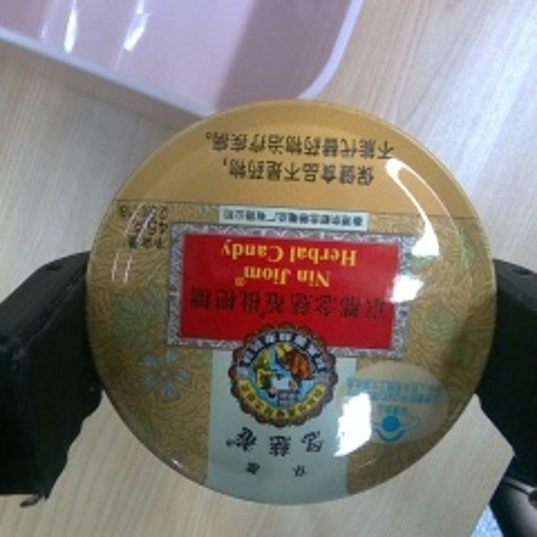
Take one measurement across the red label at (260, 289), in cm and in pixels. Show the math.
True span: about 3.5 cm
Endpoints: (181, 285), (391, 296)
Span in the image = sqrt((391 - 181)^2 + (296 - 285)^2) = 210 px
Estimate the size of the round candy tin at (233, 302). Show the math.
True span: about 6.9 cm
Endpoints: (88, 302), (493, 302)
Span in the image = 493 - 88 = 405 px
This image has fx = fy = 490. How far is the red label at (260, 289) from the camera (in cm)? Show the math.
Distance = focal length * true span / span in the image = 490 * 3.5 / 210 = 8.2 cm
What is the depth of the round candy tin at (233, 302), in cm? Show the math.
Distance = focal length * true span / span in the image = 490 * 6.9 / 405 = 8.3 cm
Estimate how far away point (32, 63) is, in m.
0.254
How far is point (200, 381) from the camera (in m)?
0.084
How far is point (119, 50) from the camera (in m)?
0.247
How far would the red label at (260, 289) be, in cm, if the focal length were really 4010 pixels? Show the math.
Distance = focal length * true span / span in the image = 4010 * 3.5 / 210 = 66.8 cm
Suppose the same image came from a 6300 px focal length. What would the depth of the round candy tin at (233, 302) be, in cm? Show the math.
Distance = focal length * true span / span in the image = 6300 * 6.9 / 405 = 107.3 cm
